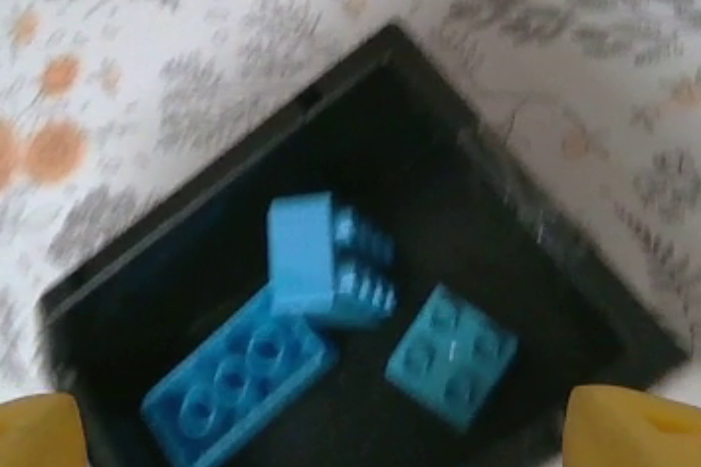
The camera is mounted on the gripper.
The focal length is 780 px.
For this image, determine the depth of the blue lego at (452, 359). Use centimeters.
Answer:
Around 24.7 cm.
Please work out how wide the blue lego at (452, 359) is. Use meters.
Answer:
Best guess: 0.031 m.
